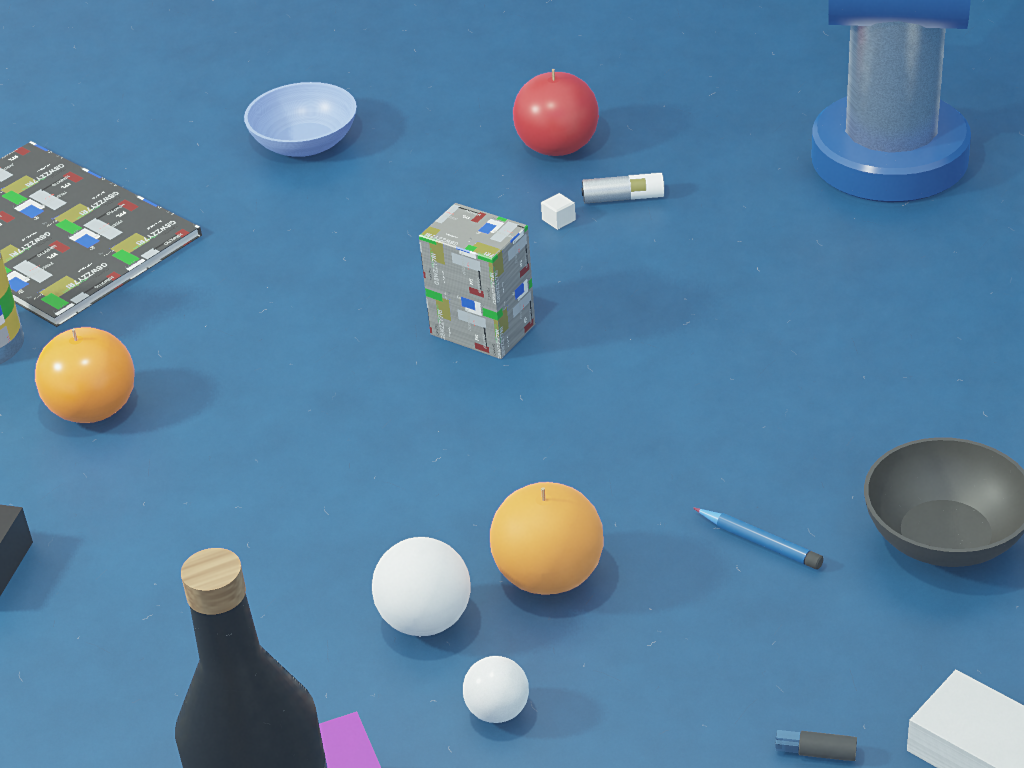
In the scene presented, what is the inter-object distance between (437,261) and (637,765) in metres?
0.473

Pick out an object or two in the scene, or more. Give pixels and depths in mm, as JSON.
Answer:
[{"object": "plug", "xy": [817, 744], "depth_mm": 1252}, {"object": "block", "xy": [558, 211], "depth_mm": 1714}]

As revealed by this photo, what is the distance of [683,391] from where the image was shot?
1.547m

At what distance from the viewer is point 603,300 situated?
1644mm

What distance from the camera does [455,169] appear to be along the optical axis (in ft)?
5.940

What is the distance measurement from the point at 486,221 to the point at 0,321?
40.3cm

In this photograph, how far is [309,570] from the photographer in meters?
1.422

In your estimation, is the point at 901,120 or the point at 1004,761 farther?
the point at 901,120

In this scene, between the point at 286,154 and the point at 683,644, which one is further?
the point at 286,154

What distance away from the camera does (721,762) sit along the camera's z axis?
126.2 cm

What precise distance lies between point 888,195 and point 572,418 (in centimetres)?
38.2

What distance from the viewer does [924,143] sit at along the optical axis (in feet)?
5.658

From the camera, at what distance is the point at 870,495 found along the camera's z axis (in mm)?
1397

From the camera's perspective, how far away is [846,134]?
5.735 ft

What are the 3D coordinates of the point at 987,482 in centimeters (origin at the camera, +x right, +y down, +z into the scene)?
(33.7, 7.0, 141.8)

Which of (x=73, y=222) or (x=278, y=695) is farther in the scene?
(x=73, y=222)

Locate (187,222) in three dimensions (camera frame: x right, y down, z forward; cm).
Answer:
(-28.5, -14.2, 175.5)

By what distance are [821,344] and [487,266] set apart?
27.3cm
